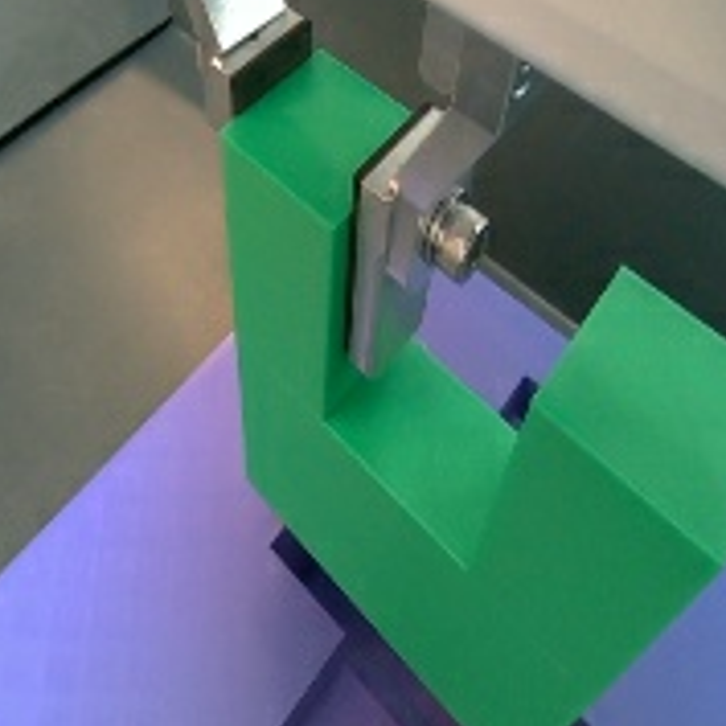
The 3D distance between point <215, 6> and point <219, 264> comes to 9.2 in.
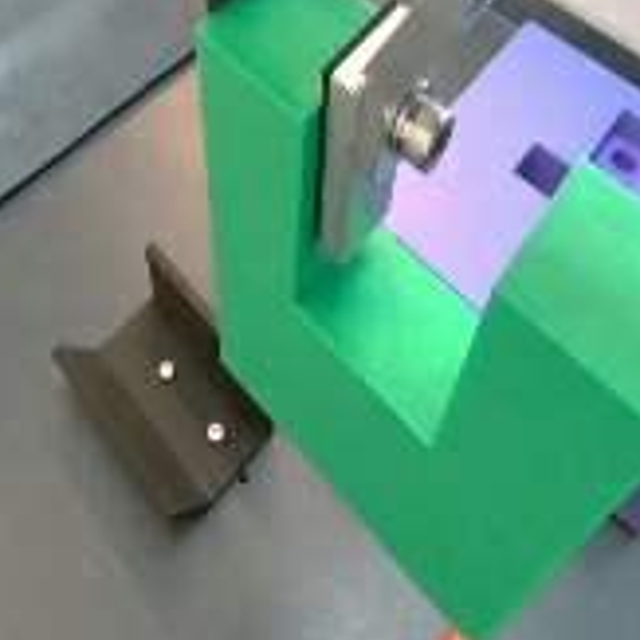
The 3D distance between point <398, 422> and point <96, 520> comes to 11.5 in.
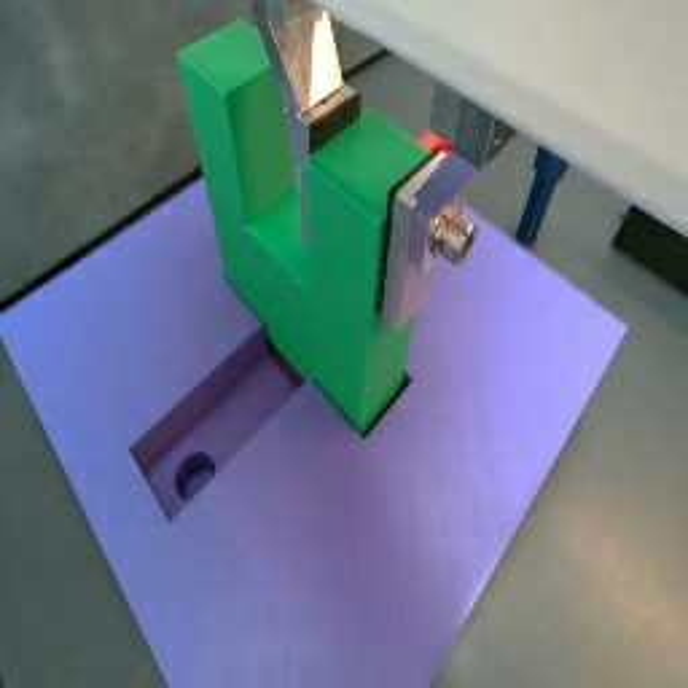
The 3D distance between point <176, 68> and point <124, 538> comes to 11.3 in.
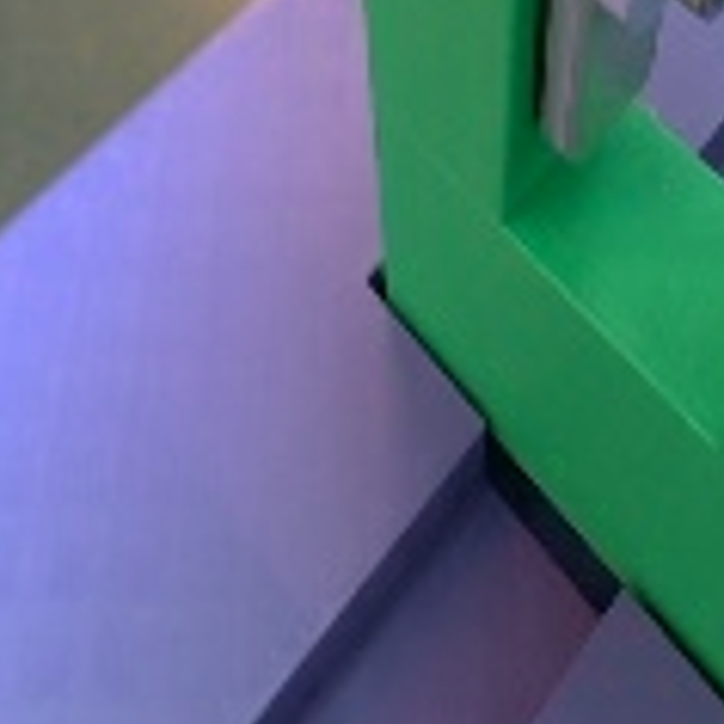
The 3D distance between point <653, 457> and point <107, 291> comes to 4.5 in.
